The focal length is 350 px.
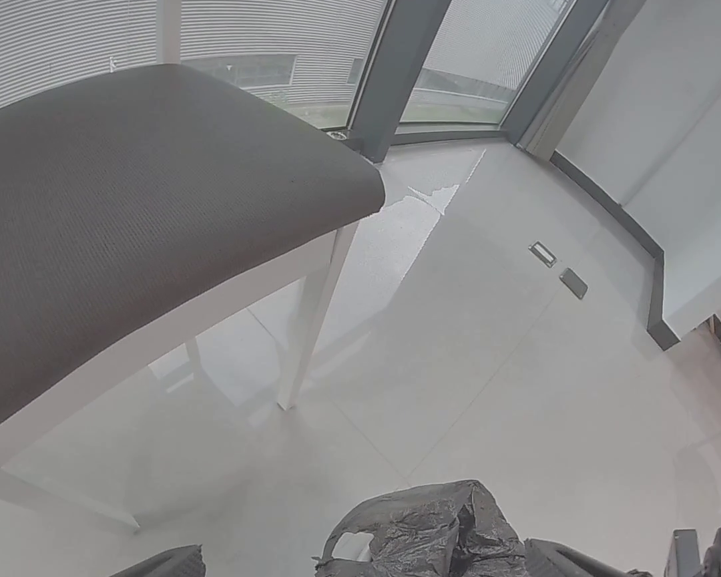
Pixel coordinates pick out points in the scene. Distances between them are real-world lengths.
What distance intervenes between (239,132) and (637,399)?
1.348 meters

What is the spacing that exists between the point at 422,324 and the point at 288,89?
2.693 ft

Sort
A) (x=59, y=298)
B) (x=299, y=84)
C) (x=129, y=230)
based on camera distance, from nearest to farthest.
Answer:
(x=59, y=298) < (x=129, y=230) < (x=299, y=84)

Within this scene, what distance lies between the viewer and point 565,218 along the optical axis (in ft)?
5.737

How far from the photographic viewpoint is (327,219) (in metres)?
0.248

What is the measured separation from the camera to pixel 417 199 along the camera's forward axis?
124.9 centimetres

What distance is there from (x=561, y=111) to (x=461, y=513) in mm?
2541

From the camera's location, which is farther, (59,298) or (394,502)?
(394,502)

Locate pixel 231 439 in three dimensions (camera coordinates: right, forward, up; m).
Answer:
(-0.216, 0.513, -0.242)

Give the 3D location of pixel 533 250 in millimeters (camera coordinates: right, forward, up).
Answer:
(678, 1320, 172)

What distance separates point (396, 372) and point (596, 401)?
26.32 inches

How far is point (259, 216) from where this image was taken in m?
0.208

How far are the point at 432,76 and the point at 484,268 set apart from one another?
93.4 cm

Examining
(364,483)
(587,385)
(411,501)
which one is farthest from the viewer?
(587,385)

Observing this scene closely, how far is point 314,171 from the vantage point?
256 millimetres

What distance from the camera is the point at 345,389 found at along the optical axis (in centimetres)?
64.6

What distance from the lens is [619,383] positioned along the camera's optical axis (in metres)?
0.981

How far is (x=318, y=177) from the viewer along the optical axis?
0.826 ft

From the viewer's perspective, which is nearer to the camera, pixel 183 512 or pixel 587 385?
pixel 183 512

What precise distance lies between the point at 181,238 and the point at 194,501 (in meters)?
0.455

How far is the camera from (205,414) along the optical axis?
1.730ft

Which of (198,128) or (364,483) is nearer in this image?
(198,128)

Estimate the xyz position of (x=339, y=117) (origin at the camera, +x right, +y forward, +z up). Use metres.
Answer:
(-0.074, 1.278, 0.640)
